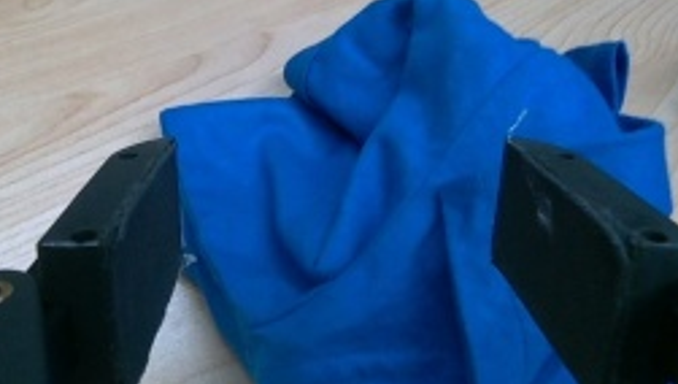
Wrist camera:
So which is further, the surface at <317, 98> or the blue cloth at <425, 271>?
surface at <317, 98>
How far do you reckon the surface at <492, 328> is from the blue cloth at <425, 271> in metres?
0.020
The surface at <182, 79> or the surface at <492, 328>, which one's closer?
surface at <492, 328>
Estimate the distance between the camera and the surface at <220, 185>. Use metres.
0.185
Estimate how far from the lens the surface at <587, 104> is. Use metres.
0.161
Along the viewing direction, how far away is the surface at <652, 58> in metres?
0.308
